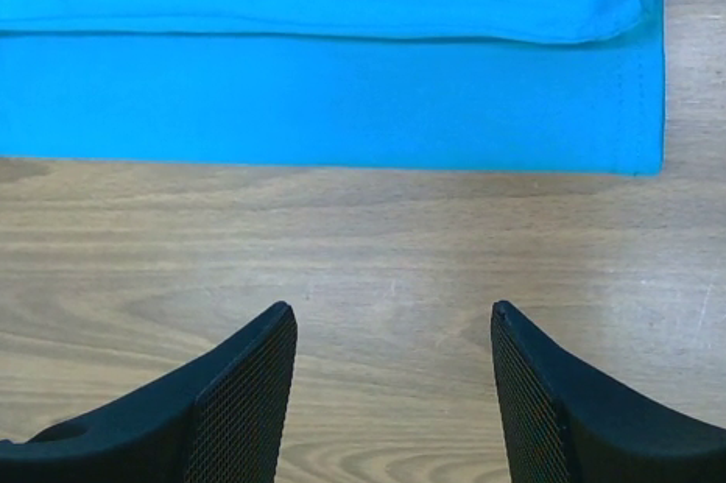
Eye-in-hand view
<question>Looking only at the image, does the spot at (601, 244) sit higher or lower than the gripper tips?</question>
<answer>higher</answer>
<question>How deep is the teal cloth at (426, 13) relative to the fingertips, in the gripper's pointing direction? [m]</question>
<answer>0.124 m</answer>
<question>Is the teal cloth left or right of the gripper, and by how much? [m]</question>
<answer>right: 0.011 m</answer>
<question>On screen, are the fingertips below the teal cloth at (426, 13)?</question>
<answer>yes</answer>
